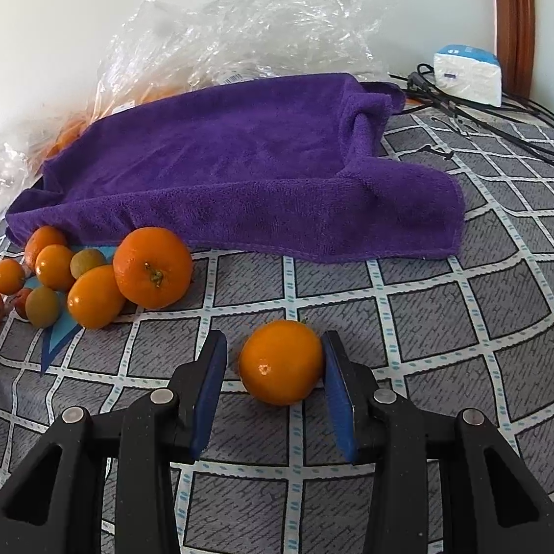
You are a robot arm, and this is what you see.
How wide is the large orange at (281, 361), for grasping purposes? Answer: 3 centimetres
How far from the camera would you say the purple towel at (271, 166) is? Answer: 21 centimetres
